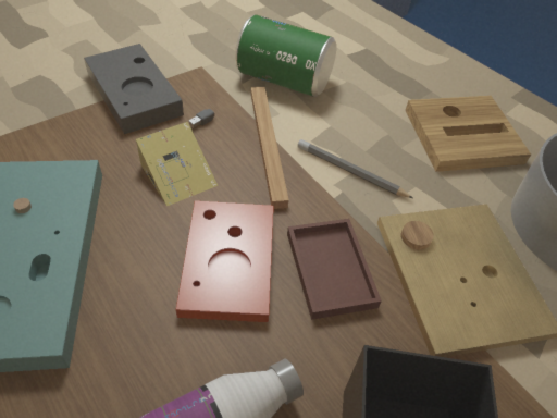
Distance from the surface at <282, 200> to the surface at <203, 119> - 151 millimetres
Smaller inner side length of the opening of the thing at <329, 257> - 55 millimetres
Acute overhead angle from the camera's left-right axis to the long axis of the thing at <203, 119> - 46°
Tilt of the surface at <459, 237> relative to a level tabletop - 0°
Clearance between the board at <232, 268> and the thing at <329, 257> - 15 millimetres
